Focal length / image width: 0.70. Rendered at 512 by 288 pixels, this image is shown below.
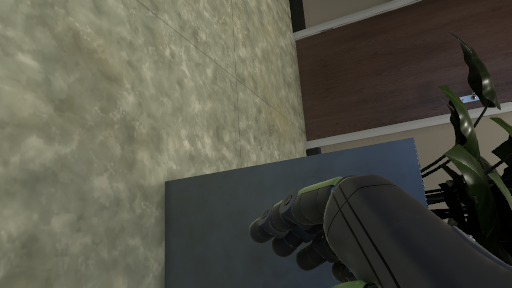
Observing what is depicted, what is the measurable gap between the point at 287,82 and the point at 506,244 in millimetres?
1775

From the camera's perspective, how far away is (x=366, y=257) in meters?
0.100

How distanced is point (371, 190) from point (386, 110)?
2.309 metres

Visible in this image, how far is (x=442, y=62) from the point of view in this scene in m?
2.200

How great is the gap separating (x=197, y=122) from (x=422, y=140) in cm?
147.6

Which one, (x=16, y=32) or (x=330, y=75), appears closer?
(x=16, y=32)

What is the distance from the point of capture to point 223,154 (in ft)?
4.620

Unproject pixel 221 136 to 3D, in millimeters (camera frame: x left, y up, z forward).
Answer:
(135, 29, 1420)

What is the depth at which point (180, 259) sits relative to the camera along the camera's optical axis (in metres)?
0.977

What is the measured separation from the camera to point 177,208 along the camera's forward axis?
101.9cm

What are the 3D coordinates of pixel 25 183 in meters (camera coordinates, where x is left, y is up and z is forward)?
(0.440, -0.075, 0.691)

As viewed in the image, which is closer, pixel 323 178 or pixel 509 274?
pixel 509 274

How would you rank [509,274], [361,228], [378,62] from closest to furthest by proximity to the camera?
1. [509,274]
2. [361,228]
3. [378,62]

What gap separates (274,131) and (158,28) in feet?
3.099

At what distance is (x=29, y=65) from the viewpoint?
743mm

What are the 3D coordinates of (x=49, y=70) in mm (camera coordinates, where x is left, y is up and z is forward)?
(446, 159, 783)

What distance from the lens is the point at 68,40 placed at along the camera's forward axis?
0.843 metres

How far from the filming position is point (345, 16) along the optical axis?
8.326ft

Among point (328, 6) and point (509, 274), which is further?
point (328, 6)

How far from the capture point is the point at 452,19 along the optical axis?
2232 mm

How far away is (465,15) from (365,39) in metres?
0.593

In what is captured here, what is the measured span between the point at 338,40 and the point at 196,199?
1.921 meters

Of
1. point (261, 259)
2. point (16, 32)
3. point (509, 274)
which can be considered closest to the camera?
point (509, 274)
